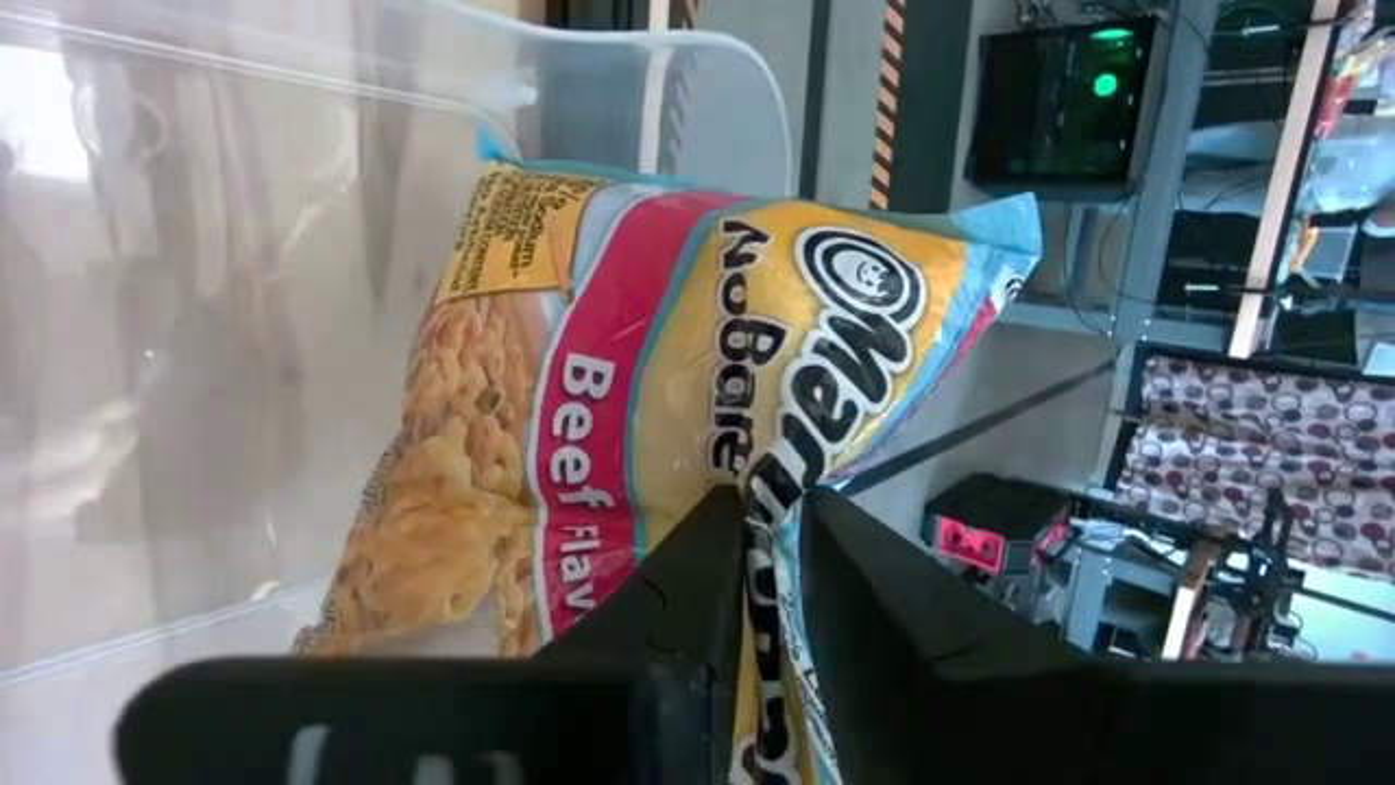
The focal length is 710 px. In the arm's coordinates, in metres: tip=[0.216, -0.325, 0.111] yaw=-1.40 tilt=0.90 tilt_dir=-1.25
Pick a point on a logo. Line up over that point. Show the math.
Logo: at (759, 474)
Where the gripper would land: (391, 402)
Error right in the image ≈ -0.003 m
Error up in the image ≈ 0.009 m, after correcting for the viewing angle (in raw pixels, the point is below the landing spot)
Image right, in the arm's axes = (cos(yaw), sin(yaw)) = (cos(-1.40), sin(-1.40)) = (0.170, -0.985)
Image up, in the arm's axes = (-sin(yaw), cos(yaw)) = (0.985, 0.170)
Move = error right × image right + error up × image up = -0.003 × (0.170, -0.985) + 0.009 × (0.985, 0.170) = (0.008, 0.004) m
Target = tip + move = (0.216, -0.325) + (0.008, 0.004) = (0.224, -0.321) m
Distance to move = √(0.008² + 0.004²) = 0.009 m
Already lined up (within 0.02 m)? 0.009 < 0.02, so yes
